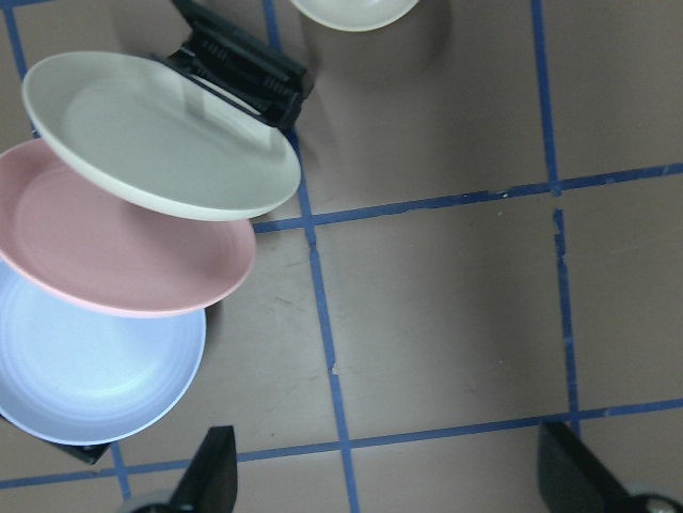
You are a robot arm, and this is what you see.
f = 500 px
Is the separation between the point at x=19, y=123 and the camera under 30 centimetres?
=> nope
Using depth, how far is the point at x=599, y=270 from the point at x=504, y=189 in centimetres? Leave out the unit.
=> 12.8
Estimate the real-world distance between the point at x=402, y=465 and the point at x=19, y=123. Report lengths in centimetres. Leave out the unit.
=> 51.5
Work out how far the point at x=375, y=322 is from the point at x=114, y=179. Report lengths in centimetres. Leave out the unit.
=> 28.9
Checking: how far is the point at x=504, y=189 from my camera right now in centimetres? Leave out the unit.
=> 48.2
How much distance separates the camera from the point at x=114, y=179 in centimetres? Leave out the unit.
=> 30.3
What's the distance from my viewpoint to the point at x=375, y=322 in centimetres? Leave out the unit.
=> 50.9
